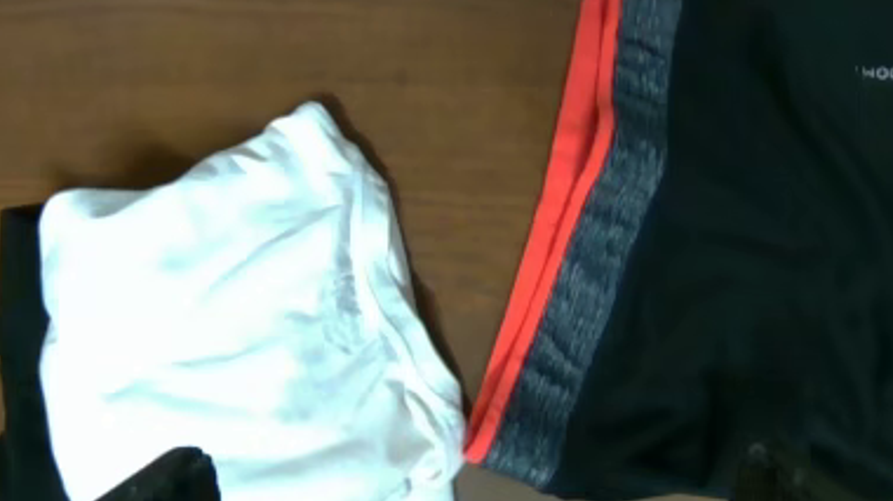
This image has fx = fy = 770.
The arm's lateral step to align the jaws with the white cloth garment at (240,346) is 12.1 centimetres to the left.
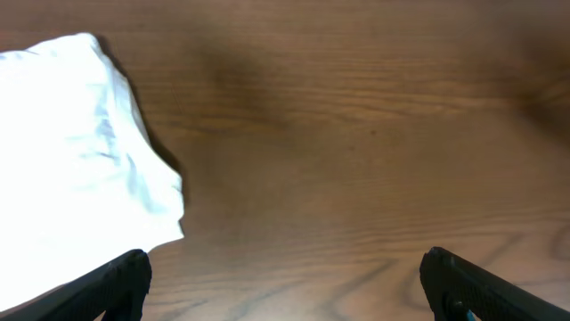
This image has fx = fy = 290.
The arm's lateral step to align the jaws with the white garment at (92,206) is 17.0 centimetres to the left.
